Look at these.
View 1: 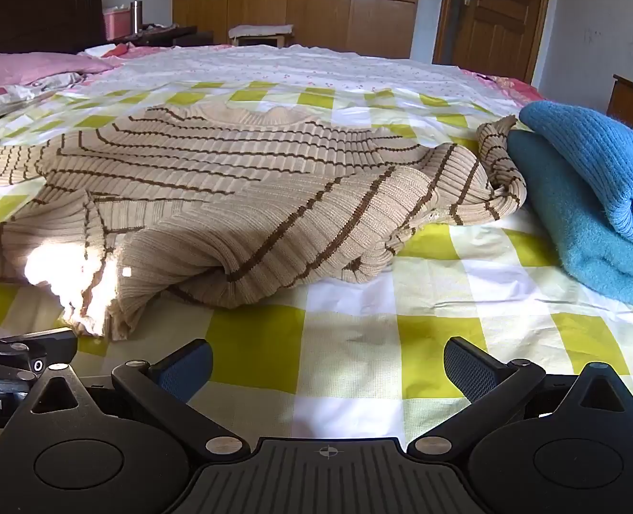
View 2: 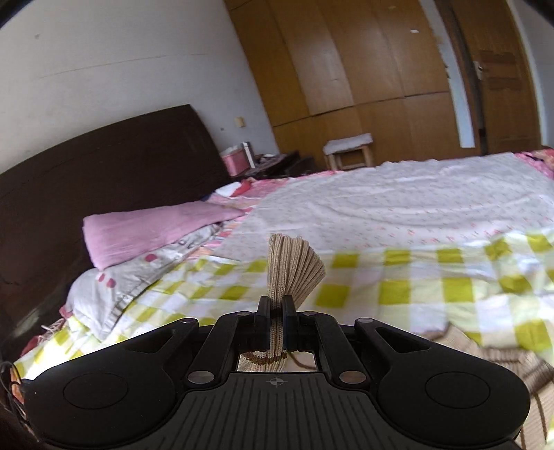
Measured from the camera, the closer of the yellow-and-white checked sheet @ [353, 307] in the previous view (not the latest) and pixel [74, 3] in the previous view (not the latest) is the yellow-and-white checked sheet @ [353, 307] in the previous view (not the latest).
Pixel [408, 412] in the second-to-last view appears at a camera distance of 16.8 centimeters.
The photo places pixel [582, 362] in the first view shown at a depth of 17.7 centimeters.
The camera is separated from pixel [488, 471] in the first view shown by 4.5 centimeters.
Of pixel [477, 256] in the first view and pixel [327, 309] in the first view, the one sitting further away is pixel [477, 256] in the first view.
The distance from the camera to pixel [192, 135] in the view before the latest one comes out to 39.4 centimeters.
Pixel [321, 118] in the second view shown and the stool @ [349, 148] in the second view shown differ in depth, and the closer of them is the stool @ [349, 148] in the second view shown.
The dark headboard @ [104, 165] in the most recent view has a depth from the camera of 93.6 centimeters.
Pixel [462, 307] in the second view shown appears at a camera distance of 31.5 centimeters.
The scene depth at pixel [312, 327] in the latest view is 9.7 centimeters.
